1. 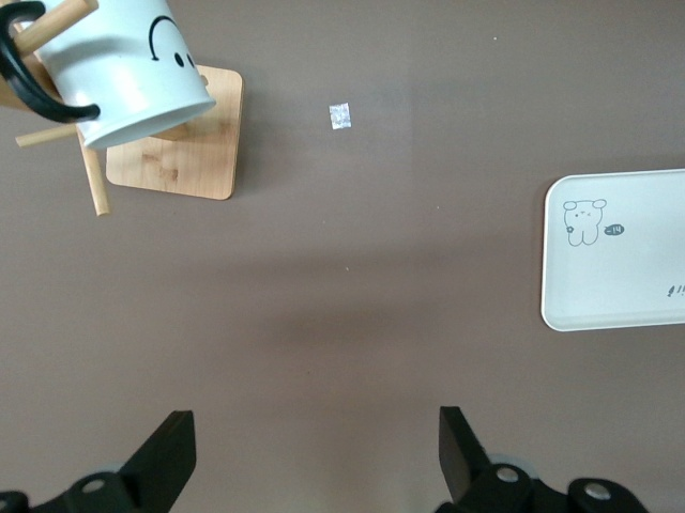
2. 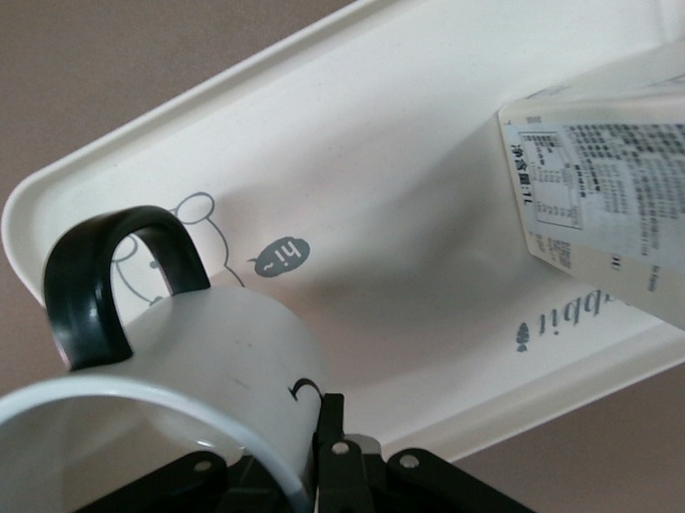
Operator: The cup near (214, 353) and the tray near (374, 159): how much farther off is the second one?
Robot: ~74 millimetres
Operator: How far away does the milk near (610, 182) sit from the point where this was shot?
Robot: ~135 millimetres
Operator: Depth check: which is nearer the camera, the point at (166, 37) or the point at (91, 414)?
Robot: The point at (91, 414)
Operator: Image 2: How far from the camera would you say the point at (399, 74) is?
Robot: ~176 millimetres
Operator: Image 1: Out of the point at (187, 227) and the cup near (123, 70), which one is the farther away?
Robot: The point at (187, 227)
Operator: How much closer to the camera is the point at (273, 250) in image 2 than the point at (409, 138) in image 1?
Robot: 343 millimetres
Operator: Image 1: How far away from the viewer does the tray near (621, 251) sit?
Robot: ~577 millimetres
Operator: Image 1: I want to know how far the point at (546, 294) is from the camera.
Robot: ~584 millimetres
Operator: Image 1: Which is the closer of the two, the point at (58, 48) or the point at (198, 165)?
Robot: The point at (58, 48)
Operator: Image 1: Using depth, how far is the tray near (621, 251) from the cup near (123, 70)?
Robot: ~624 millimetres
